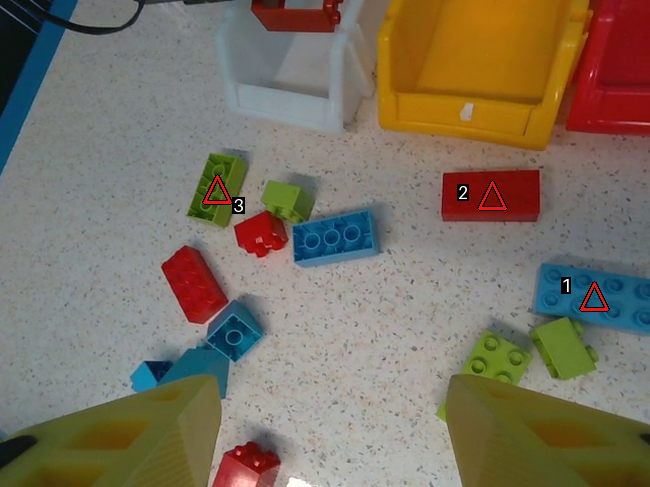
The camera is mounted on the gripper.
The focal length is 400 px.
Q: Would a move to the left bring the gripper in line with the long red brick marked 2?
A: No
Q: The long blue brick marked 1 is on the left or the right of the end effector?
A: Easy: right.
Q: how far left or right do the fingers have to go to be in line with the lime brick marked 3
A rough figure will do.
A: Around 10 cm left.
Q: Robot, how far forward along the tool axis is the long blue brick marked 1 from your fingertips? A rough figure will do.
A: Still 13 cm.
